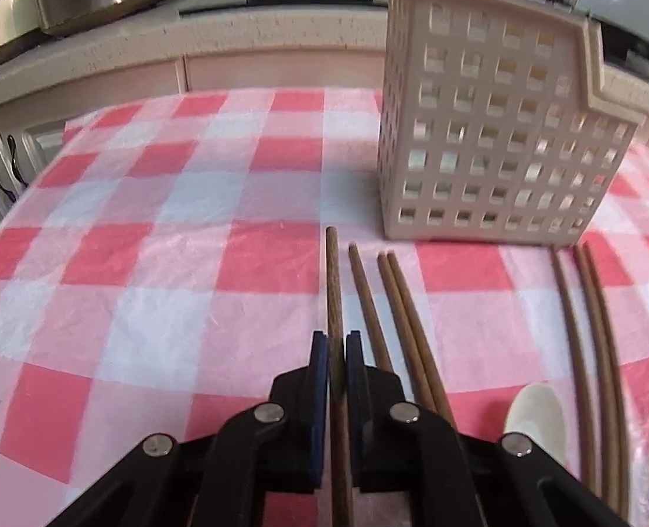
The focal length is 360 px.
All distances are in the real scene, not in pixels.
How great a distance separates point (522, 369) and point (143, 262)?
21.7cm

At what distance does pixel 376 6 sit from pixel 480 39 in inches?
13.61

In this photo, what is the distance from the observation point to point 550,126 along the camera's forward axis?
0.479ft

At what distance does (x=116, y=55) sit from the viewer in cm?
32.4

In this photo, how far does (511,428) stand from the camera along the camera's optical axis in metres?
0.11

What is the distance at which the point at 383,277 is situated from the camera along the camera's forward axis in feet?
0.63

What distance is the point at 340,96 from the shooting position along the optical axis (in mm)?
373

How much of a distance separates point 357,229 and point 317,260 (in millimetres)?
35

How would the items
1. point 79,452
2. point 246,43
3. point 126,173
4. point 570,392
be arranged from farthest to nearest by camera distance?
point 246,43 > point 126,173 > point 570,392 > point 79,452

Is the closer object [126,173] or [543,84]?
[543,84]

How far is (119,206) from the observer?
238 millimetres

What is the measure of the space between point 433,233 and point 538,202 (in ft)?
0.22

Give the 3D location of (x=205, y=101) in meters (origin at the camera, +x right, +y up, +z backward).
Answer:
(-0.137, 0.183, -0.368)

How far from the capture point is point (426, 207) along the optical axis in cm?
19.1

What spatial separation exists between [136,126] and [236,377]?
315 mm

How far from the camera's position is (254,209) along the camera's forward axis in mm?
232

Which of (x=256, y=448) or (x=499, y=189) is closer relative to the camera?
(x=256, y=448)

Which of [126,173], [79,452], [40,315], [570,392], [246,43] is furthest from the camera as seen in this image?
[246,43]

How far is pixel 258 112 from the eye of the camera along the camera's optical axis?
0.34 meters

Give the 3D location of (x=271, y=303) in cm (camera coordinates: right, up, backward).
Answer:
(-2.7, -2.0, -18.1)

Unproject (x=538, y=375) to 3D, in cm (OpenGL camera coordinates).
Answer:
(10.4, -5.6, -15.0)

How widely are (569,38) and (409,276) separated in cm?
14.9

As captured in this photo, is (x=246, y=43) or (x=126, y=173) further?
(x=246, y=43)
